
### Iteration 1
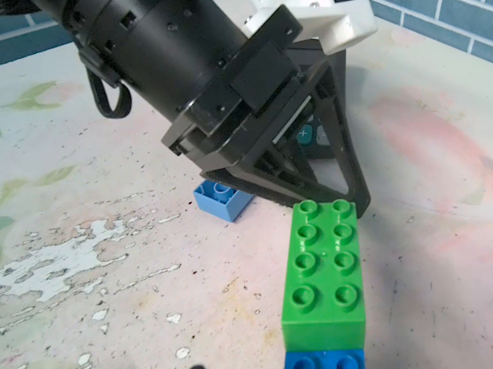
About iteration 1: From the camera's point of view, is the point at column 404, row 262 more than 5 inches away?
Yes

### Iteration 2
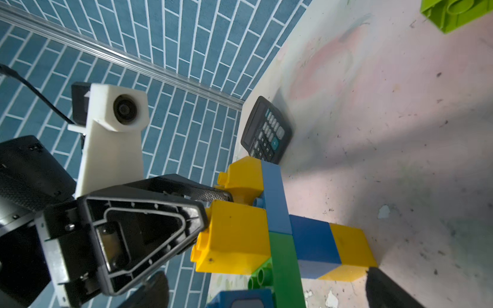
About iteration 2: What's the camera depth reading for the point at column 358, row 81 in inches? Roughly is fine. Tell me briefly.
Estimated at 9 inches.
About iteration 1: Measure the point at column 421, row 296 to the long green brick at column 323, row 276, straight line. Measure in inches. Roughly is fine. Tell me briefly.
Best guess: 5 inches.
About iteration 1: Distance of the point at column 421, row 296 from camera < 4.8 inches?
No
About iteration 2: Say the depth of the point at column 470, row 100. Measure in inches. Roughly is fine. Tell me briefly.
The camera is 5 inches from the point at column 470, row 100.
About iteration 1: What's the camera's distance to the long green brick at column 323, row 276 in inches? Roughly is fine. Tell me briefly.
I'd estimate 5 inches.
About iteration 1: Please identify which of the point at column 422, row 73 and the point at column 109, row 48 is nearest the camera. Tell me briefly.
Looks like the point at column 109, row 48.
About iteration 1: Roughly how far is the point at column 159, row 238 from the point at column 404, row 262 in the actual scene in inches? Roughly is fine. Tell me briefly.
Roughly 7 inches in a straight line.
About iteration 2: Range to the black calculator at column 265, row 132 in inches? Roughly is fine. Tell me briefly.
That's 16 inches.
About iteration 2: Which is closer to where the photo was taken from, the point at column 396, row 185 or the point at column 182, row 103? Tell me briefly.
That would be the point at column 396, row 185.
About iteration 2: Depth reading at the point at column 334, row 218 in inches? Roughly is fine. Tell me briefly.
Somewhere near 8 inches.
